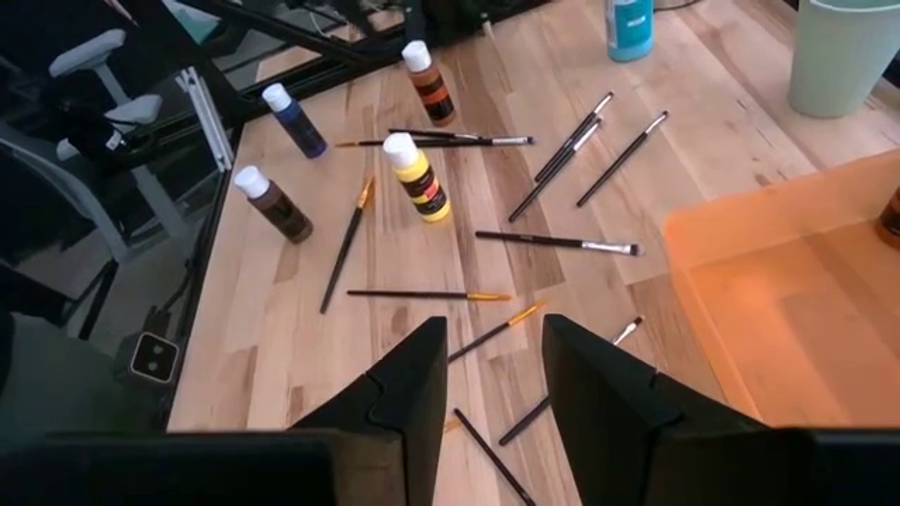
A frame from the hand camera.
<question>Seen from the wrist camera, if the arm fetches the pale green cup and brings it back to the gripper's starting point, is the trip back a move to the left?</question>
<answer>Yes</answer>
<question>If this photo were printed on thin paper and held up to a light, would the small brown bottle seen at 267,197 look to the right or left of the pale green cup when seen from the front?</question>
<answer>Left</answer>
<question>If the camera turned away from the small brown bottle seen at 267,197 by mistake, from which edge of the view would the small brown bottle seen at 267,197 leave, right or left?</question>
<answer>Left</answer>
